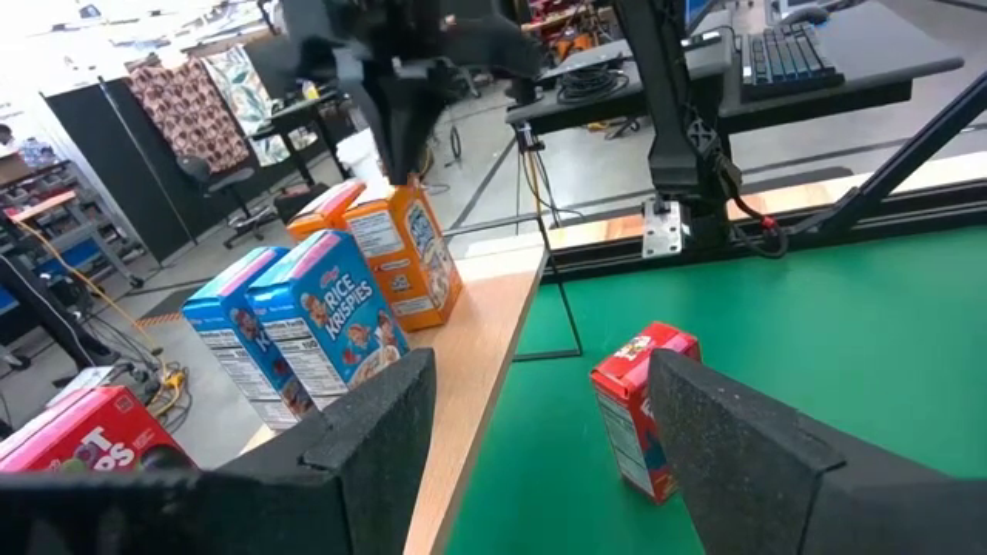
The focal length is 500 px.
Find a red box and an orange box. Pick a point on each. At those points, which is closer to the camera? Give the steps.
Red box: at (619, 376), depth: about 34.5 cm
Orange box: at (392, 225), depth: about 39.7 cm
Depths: 34.5 < 39.7
Closer to the camera: red box
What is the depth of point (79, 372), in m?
3.030
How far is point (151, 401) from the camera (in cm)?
263.6
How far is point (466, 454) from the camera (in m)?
0.303
